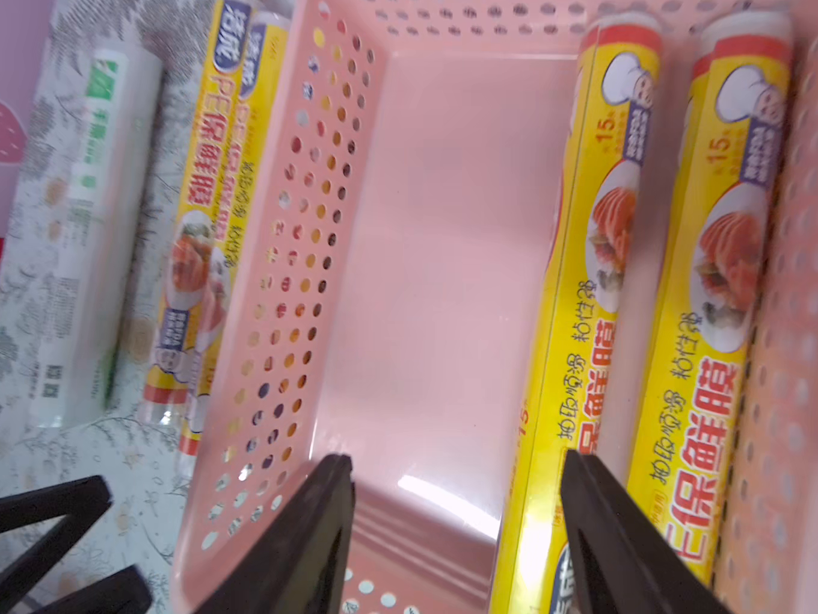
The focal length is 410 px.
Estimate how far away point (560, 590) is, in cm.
19.0
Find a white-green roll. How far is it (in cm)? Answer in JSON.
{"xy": [85, 240], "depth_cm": 33.0}
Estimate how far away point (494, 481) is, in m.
0.239
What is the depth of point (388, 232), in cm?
28.1
